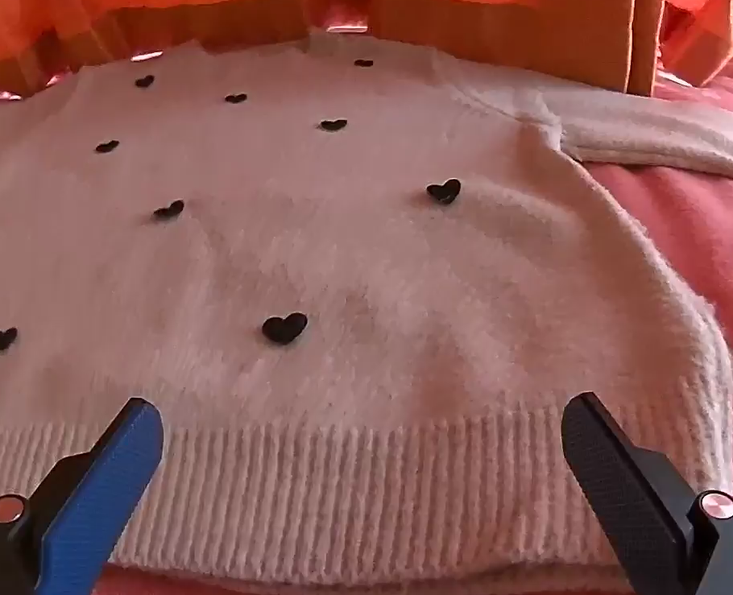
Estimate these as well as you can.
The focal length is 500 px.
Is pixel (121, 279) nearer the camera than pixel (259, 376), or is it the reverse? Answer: pixel (259, 376)
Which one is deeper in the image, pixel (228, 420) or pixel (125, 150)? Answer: pixel (125, 150)
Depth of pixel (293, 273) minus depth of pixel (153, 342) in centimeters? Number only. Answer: 4.3
